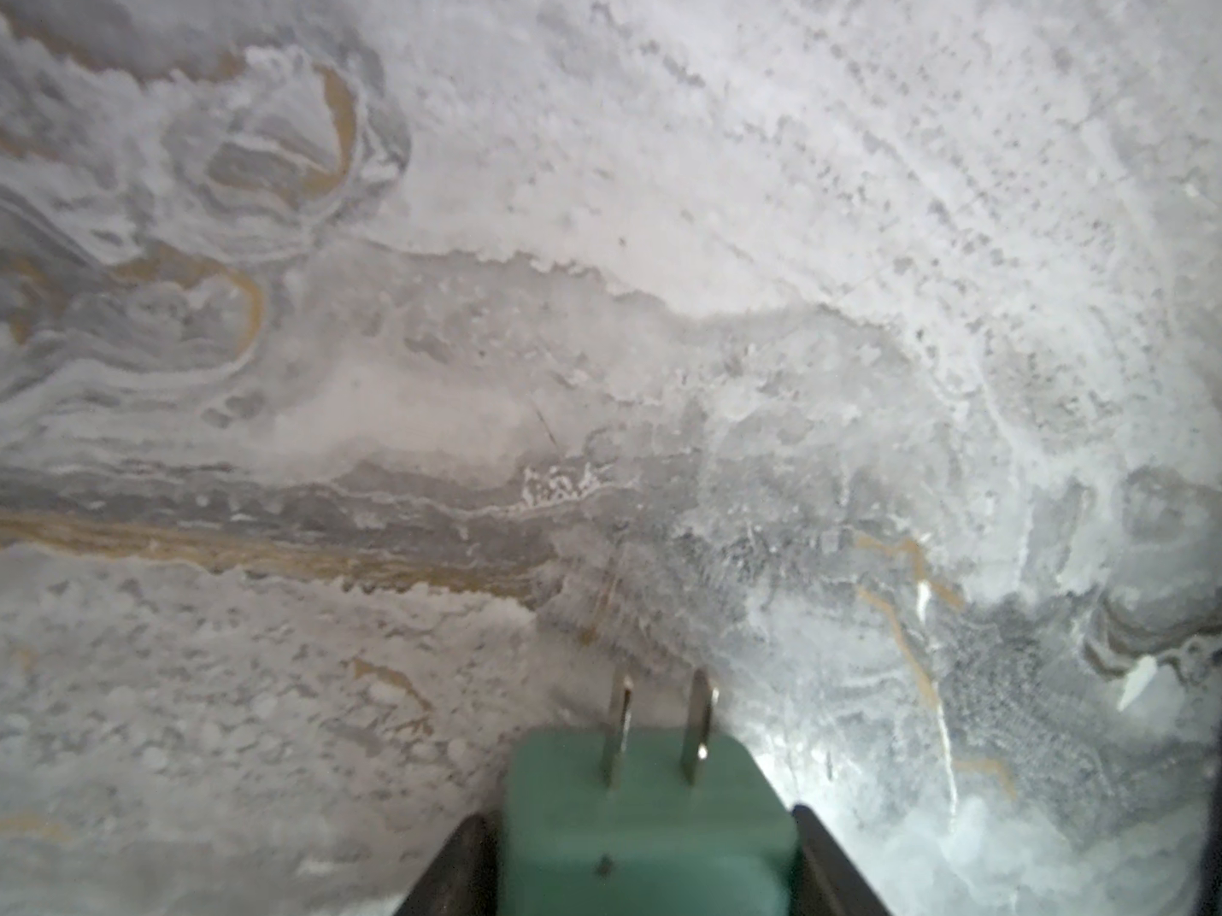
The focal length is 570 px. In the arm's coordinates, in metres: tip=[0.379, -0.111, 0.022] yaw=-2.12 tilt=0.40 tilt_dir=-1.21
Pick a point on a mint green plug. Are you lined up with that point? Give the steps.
Mint green plug: at (635, 871)
Spot straight below the gripper: (639, 830)
Gap right in the image ≈ -0.006 m
Gap up in the image ≈ 0.009 m (measured parallel to the ground, though from here the point appears below the landing spot)
Image right, in the arm's axes = (cos(yaw), sin(yaw)) = (cos(-2.12), sin(-2.12)) = (-0.522, -0.853)
Image up, in the arm's axes = (-sin(yaw), cos(yaw)) = (0.853, -0.522)
Move = gap right × image right + gap up × image up = -0.006 × (-0.522, -0.853) + 0.009 × (0.853, -0.522) = (0.011, 0.000) m
New position = tip + move = (0.379, -0.111) + (0.011, 0.000) = (0.390, -0.111) m
Distance to move = √(0.011² + 0.000²) = 0.011 m
Lined up (within 0.02 m)? 0.011 < 0.02, so yes
